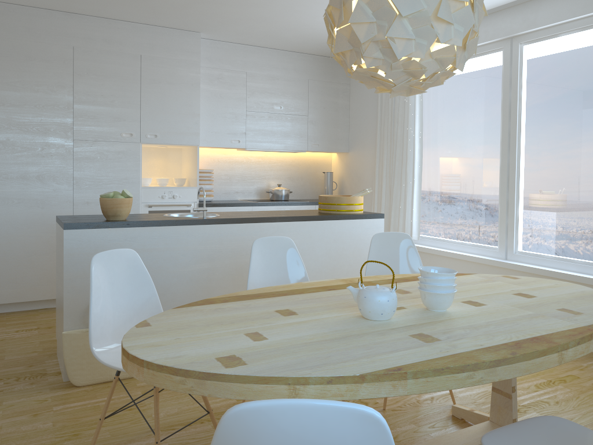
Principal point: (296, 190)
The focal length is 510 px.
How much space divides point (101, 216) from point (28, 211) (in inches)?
56.1

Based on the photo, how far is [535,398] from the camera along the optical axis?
9.59ft

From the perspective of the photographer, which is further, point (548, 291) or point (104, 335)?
point (548, 291)

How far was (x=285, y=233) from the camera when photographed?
12.3 ft

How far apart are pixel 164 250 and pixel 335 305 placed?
1.61 meters

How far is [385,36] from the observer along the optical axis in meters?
1.84

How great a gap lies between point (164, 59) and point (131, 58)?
0.31 metres

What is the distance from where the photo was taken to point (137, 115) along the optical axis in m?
4.97

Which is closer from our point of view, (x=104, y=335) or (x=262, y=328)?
(x=262, y=328)

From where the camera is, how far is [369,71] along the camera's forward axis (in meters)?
1.98

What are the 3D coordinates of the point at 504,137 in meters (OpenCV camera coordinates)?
(1.81, -0.46, 4.47)

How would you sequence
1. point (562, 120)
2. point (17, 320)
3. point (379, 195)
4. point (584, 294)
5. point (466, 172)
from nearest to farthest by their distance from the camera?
point (584, 294) → point (562, 120) → point (17, 320) → point (466, 172) → point (379, 195)

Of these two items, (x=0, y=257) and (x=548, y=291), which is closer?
(x=548, y=291)

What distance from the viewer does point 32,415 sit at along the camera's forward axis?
104 inches

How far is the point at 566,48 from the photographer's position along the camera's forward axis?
4.01 metres

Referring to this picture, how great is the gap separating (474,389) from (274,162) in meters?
3.89

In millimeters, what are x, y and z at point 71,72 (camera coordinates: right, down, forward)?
(-2052, -1070, 4674)

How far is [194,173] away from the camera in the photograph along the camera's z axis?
5366 mm

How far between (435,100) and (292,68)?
1733mm

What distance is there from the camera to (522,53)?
4.33 m

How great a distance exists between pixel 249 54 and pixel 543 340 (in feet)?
15.5

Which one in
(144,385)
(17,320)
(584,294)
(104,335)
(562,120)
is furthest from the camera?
(17,320)

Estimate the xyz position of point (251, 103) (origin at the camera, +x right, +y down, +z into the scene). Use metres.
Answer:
(-0.51, -0.97, 5.76)
